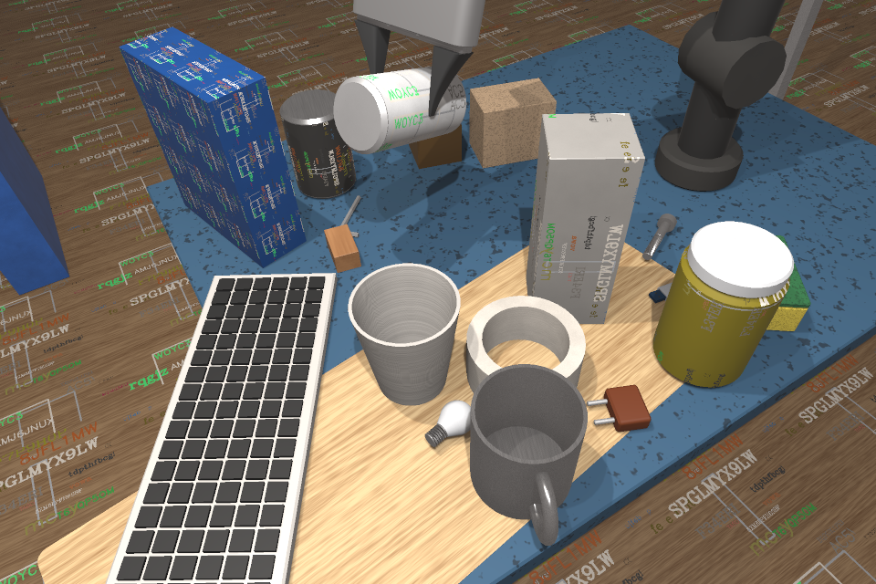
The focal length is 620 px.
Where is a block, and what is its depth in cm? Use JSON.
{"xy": [342, 248], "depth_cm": 66.3}
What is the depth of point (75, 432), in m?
1.279
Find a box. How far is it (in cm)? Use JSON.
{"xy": [508, 120], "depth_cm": 75.2}
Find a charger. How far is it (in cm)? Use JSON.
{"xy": [624, 409], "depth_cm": 52.4}
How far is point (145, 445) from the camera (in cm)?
125.2
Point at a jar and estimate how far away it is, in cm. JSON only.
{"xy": [722, 302], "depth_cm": 47.5}
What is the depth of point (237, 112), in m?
0.560
